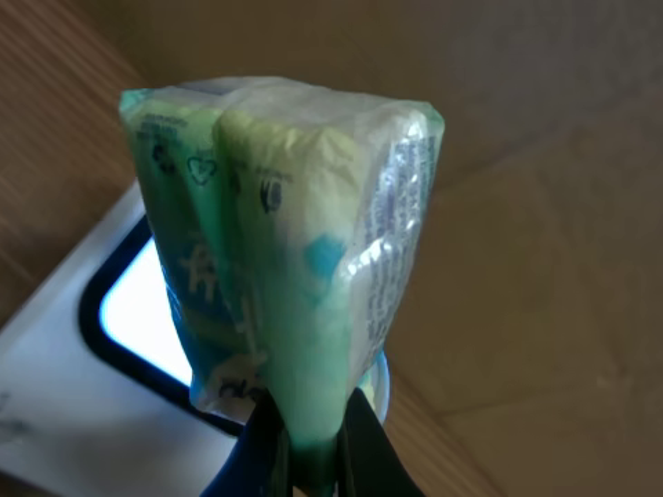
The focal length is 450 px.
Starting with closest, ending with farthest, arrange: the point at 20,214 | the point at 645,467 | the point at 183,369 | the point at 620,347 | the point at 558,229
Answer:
1. the point at 183,369
2. the point at 20,214
3. the point at 558,229
4. the point at 620,347
5. the point at 645,467

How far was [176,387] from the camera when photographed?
12.3 cm

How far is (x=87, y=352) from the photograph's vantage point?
0.115 m

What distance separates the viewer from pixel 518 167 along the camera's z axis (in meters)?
0.214

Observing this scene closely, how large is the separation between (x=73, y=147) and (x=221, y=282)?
16.2cm

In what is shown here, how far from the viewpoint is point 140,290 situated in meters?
0.125

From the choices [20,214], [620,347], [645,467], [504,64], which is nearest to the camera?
[20,214]

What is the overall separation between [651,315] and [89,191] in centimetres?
27.7

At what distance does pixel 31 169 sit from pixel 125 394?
11.7 centimetres

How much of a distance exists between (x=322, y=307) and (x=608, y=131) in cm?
18.0

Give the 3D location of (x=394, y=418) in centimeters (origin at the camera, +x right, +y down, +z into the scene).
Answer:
(3.9, 10.4, 27.5)

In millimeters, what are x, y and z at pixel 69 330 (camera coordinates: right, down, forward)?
(-67, 21, 114)

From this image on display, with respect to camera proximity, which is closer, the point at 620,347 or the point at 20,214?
the point at 20,214

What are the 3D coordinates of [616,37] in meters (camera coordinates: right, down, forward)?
(0.110, -0.081, 0.171)

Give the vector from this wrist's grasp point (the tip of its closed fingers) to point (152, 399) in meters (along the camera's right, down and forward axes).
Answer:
(-0.048, 0.007, 0.026)

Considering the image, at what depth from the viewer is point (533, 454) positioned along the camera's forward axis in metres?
0.317

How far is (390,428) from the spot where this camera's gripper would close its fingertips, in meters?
0.193

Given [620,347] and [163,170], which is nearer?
[163,170]

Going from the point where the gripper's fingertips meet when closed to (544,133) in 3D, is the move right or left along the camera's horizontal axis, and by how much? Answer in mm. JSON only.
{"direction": "right", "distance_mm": 97}

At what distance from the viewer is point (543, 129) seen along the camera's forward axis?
0.200 m

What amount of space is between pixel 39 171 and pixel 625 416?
0.335m

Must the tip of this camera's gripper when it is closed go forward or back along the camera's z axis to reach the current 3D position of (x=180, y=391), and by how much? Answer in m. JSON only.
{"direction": "forward", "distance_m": 0.029}

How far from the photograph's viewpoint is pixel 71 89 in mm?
208

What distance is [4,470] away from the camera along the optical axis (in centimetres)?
13.7

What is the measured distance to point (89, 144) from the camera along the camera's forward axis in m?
0.205

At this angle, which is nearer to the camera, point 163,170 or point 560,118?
point 163,170

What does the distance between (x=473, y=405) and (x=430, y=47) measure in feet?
0.767
